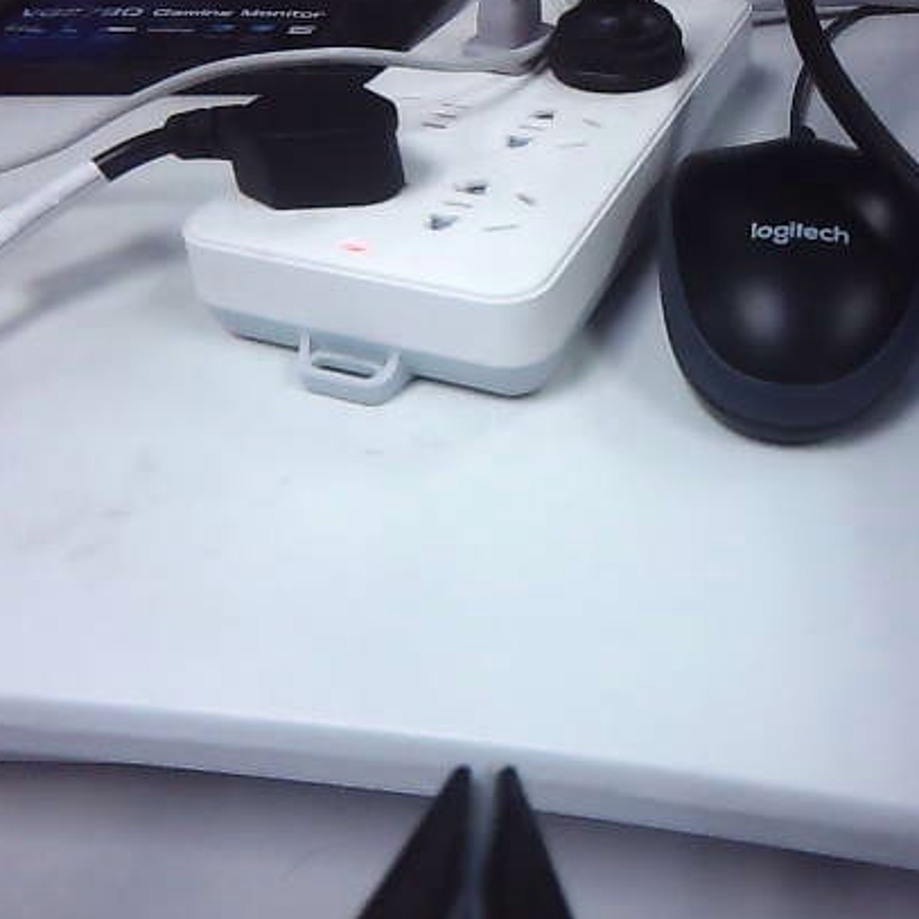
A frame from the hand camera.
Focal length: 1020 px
Q1. In a left-right flipped copy of this picture, which side would the black mouse be on relative to the power strip, left or right?
A1. left

Q2. If the image were rotated a full 360 degrees, which side would the black mouse be on, right or left?
A2. right

